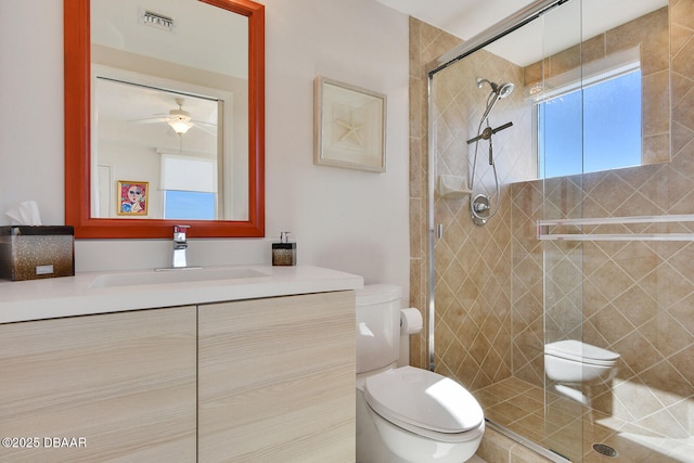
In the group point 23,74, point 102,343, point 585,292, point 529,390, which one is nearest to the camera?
point 102,343

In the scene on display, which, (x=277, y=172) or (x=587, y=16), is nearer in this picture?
(x=277, y=172)

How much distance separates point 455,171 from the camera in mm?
1957

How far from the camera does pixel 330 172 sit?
5.08 ft

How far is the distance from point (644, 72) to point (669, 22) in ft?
0.79

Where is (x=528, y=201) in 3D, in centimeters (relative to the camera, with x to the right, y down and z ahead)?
(116, -19, 214)

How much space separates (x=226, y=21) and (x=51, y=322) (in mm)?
1234

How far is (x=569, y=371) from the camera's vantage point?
148cm

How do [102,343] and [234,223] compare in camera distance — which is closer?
[102,343]

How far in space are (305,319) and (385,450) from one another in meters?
0.70

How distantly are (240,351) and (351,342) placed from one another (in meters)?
0.30

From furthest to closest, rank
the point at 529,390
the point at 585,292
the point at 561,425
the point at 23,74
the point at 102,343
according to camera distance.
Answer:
the point at 529,390, the point at 585,292, the point at 561,425, the point at 23,74, the point at 102,343

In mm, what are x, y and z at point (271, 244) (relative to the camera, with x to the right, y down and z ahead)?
(-313, 54, 1387)

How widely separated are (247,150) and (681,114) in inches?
82.2

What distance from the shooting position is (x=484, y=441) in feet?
4.95

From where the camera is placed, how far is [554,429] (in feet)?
4.56

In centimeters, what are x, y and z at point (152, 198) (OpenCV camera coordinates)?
(-69, -12, 119)

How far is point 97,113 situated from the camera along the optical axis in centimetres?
110

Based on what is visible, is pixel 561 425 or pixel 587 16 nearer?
pixel 561 425

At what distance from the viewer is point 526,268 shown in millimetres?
2154

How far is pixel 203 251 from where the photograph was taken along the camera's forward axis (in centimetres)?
126

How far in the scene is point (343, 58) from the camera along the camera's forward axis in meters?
1.59

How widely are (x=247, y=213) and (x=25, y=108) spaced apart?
72cm
